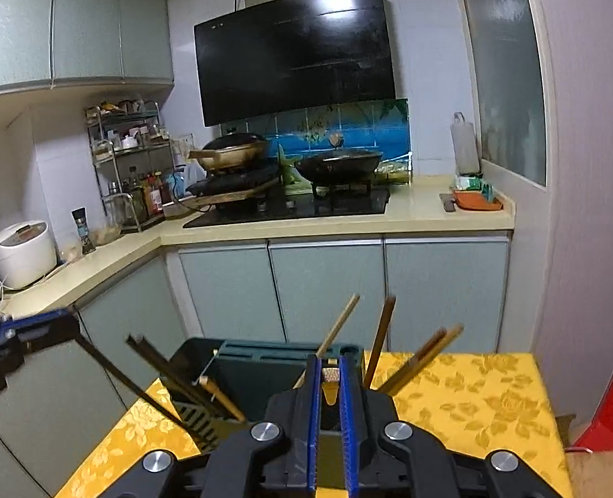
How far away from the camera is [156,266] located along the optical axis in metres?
1.190

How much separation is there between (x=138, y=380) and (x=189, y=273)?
0.439 m

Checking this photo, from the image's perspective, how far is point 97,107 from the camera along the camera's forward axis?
3.893 ft

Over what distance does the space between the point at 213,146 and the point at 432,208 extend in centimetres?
81.9

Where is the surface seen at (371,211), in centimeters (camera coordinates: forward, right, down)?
(106.6, 20.3, -12.1)

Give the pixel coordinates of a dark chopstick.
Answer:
[131, 385]

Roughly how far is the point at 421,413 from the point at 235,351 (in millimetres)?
270

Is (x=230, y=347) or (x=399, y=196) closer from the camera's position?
(x=230, y=347)

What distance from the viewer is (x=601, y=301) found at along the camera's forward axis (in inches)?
23.17

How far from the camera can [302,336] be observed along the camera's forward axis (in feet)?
3.877

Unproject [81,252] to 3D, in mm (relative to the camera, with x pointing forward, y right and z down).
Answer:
(1144, -890, -9)

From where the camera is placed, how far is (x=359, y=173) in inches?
45.94

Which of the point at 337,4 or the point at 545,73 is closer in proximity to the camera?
the point at 545,73

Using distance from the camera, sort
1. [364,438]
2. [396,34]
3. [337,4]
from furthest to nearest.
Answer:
1. [396,34]
2. [337,4]
3. [364,438]

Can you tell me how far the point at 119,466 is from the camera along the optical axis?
1.207 ft

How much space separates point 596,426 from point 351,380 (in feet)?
2.748

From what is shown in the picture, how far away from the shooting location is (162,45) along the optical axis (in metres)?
1.413

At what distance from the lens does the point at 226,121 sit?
4.676 feet
